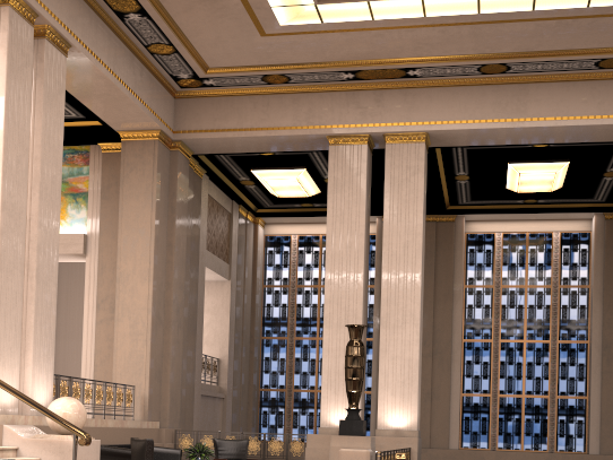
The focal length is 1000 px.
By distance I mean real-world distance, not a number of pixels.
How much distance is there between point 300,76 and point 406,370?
5.48 metres

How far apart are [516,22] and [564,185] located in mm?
7164

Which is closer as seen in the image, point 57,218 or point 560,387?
point 57,218

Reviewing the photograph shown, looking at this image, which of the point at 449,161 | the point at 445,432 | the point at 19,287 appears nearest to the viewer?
the point at 19,287

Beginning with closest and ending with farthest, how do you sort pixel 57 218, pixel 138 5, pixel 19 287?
pixel 19 287, pixel 57 218, pixel 138 5

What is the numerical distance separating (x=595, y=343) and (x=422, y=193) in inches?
313

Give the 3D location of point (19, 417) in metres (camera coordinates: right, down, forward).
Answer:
(-3.70, 2.39, 12.52)

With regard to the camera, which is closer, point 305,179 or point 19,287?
point 19,287

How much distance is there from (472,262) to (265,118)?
847 centimetres

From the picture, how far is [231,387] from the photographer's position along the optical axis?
23.2 m

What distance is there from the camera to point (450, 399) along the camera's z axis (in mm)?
23845

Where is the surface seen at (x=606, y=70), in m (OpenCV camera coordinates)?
(5.02, -2.61, 17.65)

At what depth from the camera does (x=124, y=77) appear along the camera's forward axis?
16.5 m

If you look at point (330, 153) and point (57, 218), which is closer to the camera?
point (57, 218)

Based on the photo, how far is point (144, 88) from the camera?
17.4 metres

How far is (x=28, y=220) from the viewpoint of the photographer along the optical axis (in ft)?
44.0

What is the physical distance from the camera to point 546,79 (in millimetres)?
17884

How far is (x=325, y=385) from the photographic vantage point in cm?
1766

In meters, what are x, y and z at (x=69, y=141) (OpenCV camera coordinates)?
(-4.50, -1.65, 19.26)

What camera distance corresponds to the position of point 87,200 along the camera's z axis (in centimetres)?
1924

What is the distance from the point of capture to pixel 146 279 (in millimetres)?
17905

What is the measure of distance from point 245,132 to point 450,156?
4.25 metres

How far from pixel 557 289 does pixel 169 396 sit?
35.5 feet
